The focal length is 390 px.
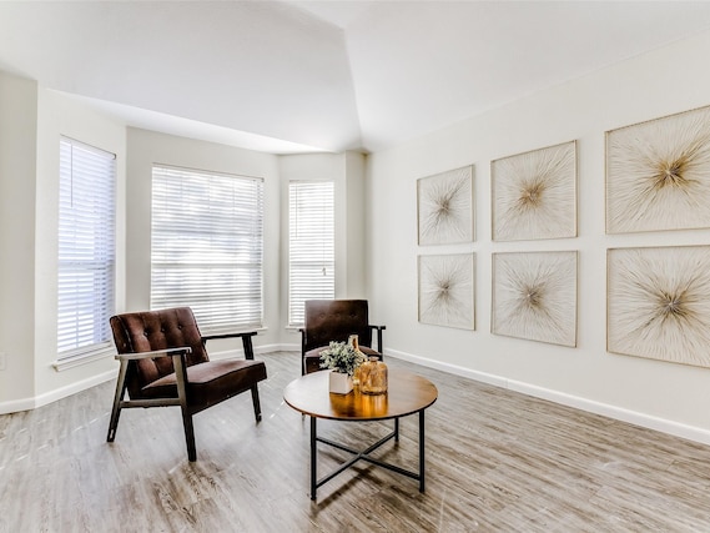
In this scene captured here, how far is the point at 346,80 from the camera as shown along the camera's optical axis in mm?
3985

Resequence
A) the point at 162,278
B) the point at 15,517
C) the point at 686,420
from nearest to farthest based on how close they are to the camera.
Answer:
the point at 15,517 < the point at 686,420 < the point at 162,278

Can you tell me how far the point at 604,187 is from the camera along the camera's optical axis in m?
2.97

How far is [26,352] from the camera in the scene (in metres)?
3.34

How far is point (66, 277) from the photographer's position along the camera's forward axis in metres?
3.77

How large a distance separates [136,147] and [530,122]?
13.6 feet

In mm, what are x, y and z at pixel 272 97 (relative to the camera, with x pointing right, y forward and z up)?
(-839, 4033, 1728)

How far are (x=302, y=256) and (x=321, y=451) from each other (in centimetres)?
324

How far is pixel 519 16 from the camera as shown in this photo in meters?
2.82

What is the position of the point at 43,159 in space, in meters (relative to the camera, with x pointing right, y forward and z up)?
(-2.70, 3.49, 0.93)

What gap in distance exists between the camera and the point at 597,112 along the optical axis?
3.02 m

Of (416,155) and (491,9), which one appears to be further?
(416,155)

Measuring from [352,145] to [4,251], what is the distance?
3.66m

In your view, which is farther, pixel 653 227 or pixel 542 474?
pixel 653 227

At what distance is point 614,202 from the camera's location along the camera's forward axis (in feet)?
9.54

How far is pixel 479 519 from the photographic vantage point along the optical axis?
1.81 m

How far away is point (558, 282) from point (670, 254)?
0.82m

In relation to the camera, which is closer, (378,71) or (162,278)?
(378,71)

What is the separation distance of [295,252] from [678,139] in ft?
13.8

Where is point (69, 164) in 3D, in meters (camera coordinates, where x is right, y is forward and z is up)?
(-2.71, 3.82, 0.97)

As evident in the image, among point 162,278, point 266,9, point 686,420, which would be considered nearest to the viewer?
point 686,420

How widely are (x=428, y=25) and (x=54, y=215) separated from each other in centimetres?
363

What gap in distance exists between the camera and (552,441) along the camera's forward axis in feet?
8.46
